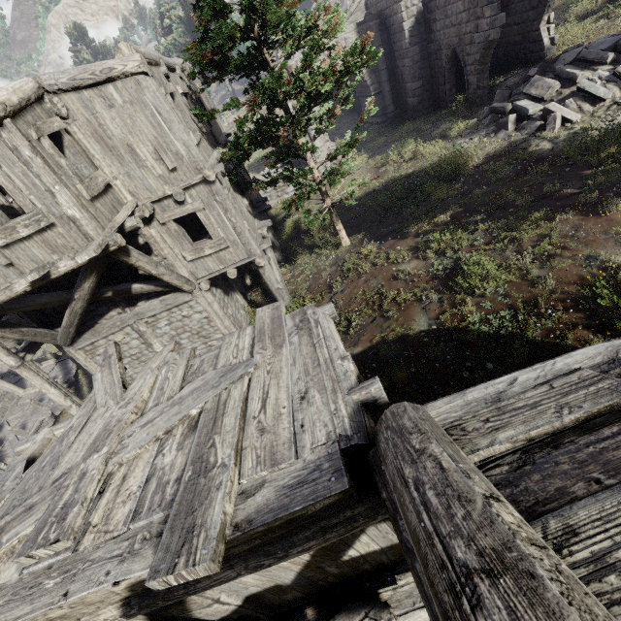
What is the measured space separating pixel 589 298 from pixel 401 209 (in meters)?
8.23

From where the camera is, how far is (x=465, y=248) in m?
9.20

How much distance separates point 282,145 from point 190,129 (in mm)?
2649

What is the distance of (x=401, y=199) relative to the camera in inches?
527

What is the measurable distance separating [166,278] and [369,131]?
1990 cm

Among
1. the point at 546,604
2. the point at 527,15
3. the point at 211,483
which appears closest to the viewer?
the point at 546,604

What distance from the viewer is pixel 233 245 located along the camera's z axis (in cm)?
973

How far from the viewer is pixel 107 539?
2.56 metres

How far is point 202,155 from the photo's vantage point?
8391 mm

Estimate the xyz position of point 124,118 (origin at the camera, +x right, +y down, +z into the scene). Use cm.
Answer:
(-453, -467, 757)

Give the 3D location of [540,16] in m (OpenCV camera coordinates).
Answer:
(10.60, -13.50, 14.28)

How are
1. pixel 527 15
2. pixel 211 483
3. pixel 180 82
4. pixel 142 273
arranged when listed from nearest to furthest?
pixel 211 483
pixel 142 273
pixel 180 82
pixel 527 15

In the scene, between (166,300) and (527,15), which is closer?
(166,300)

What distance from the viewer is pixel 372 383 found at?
2.84 m

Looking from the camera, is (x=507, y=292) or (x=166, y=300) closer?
(x=507, y=292)

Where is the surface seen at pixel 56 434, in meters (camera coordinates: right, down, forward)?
(-3.81, 1.86, 4.66)

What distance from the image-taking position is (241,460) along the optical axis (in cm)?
260

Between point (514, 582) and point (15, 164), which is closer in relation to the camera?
point (514, 582)

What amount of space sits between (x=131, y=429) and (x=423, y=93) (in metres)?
23.2

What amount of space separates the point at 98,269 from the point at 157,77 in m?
5.18

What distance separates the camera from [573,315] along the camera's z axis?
6.24 metres

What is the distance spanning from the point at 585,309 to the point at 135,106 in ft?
35.9

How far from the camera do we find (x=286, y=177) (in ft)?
36.4
